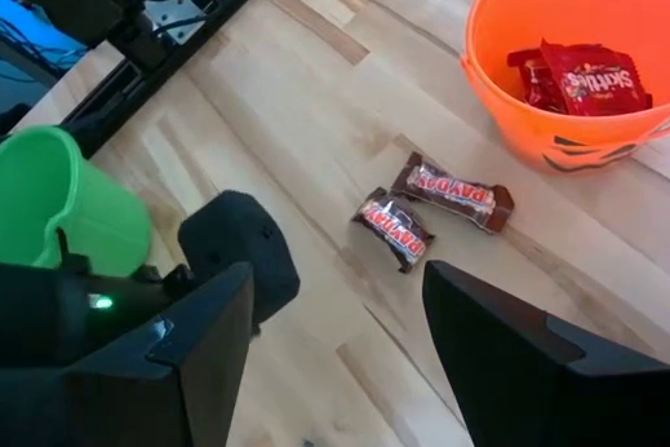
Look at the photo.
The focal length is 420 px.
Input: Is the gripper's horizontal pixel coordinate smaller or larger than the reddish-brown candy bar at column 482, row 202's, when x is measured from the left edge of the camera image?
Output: smaller
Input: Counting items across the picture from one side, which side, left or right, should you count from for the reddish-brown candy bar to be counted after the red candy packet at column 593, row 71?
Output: right
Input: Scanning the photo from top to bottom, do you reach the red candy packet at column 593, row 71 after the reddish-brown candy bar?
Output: no
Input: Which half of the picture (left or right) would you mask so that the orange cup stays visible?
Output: left
